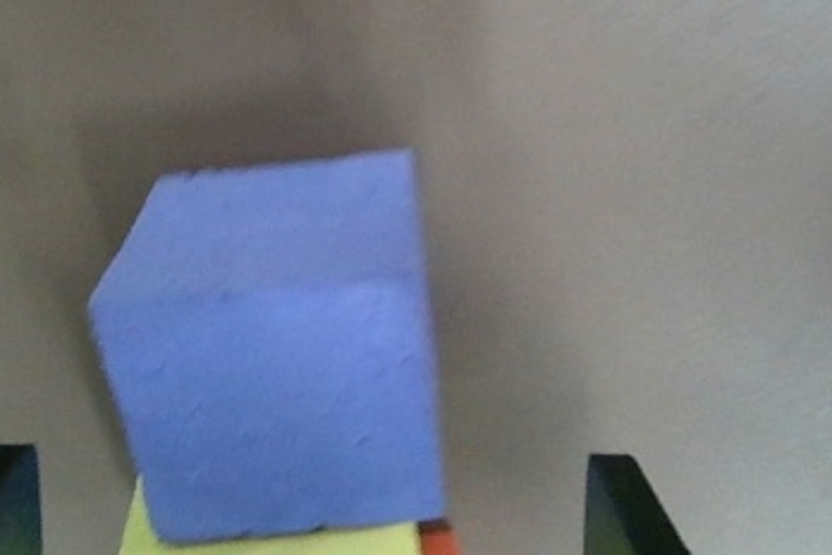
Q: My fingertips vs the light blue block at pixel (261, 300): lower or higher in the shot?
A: The fingertips are lower in the shot.
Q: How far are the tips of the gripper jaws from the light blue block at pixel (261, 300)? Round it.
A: That's about 0.04 metres.
